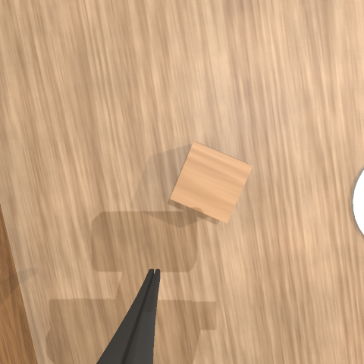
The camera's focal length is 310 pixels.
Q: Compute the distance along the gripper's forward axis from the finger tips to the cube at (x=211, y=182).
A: 88mm in the pointing direction.
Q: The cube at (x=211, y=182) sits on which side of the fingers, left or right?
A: Right, no doubt.
